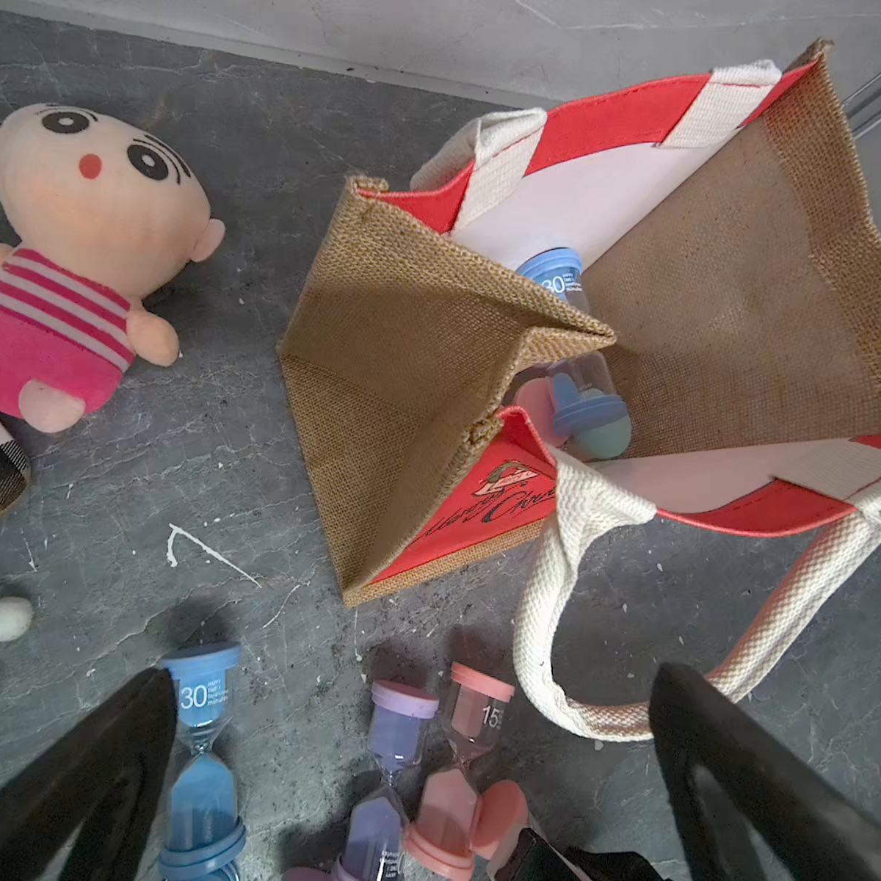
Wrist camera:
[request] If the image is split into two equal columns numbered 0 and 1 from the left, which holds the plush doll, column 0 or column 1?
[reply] column 0
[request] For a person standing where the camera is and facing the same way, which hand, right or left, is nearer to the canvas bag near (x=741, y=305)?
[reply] right
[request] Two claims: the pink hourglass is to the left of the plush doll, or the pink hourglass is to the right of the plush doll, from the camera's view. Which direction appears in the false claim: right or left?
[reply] left
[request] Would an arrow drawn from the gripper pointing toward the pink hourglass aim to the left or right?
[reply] right
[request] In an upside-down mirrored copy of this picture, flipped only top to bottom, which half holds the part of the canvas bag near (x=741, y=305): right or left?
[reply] right
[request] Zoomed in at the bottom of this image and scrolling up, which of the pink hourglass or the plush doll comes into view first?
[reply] the pink hourglass
